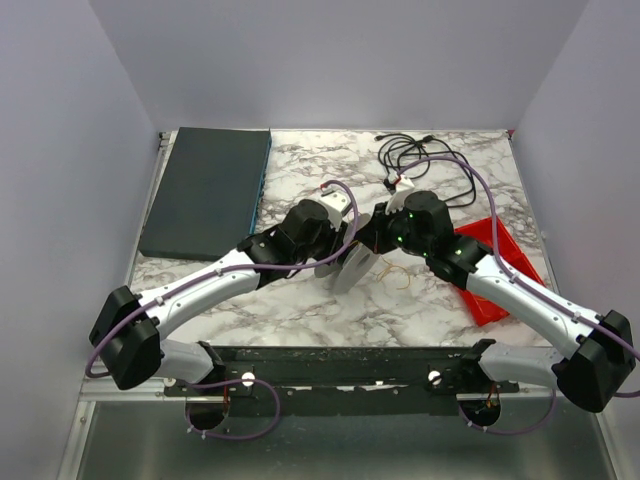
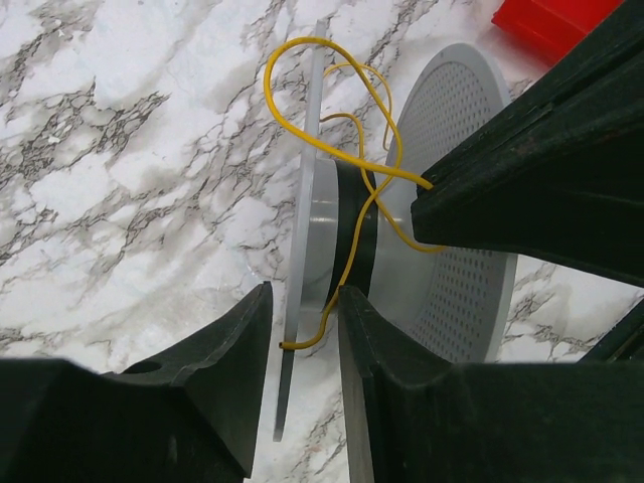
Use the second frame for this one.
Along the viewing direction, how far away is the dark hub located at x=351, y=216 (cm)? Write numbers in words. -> seventeen centimetres
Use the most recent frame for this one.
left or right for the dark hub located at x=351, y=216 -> right
